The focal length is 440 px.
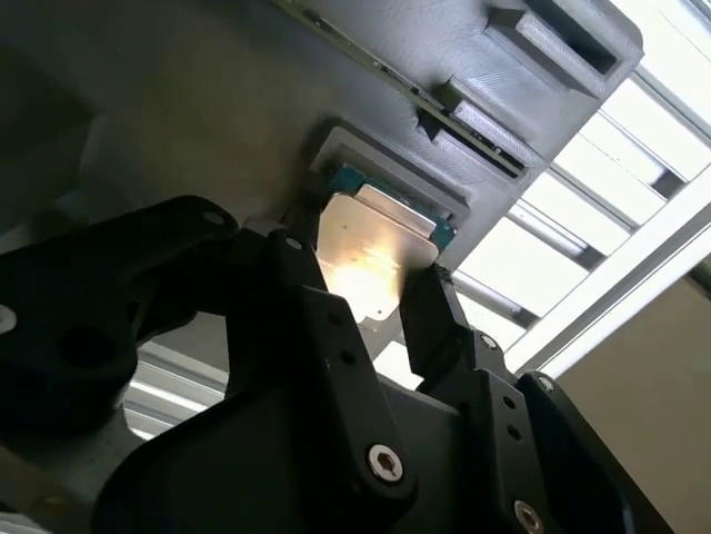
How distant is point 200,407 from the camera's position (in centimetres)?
23.8

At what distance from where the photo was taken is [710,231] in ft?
0.595

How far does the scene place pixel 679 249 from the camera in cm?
18.7

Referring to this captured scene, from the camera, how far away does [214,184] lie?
0.163m

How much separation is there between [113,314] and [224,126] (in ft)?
0.328

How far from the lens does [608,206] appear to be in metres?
0.178

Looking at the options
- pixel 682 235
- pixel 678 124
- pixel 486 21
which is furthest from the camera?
pixel 682 235

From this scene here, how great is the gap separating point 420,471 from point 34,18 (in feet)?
0.545

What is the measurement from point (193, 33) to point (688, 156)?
18.3 cm

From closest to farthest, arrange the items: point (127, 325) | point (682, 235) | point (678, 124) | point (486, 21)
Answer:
point (127, 325)
point (486, 21)
point (678, 124)
point (682, 235)

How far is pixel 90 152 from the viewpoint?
156mm

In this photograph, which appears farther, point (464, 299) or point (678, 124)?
point (464, 299)

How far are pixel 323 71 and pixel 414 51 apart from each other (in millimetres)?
30

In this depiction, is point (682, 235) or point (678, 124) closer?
point (678, 124)

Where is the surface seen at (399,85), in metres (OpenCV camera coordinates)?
(0.013, -0.053, 0.129)

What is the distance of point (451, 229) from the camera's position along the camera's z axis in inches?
5.70

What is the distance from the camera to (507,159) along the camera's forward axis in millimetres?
133

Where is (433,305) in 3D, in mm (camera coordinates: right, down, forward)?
(26, 13, 146)

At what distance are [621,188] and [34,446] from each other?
196mm

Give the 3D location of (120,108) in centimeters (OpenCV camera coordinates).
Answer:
(-7.9, -5.3, 14.8)

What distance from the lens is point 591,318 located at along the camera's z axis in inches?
8.24

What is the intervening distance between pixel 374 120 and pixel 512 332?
124 millimetres

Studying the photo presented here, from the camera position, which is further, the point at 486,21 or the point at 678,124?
the point at 678,124
